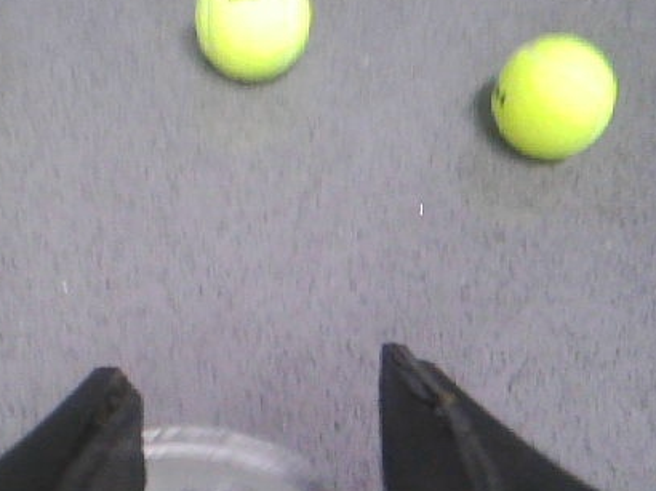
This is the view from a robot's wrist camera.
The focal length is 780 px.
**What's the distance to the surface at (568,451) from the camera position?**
Roughly 38.1 cm.

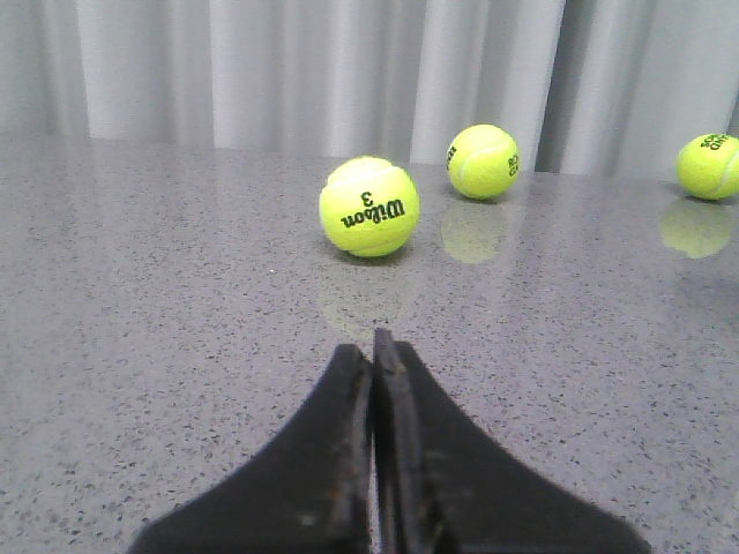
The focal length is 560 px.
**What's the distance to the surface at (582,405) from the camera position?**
Roughly 25.9 cm.

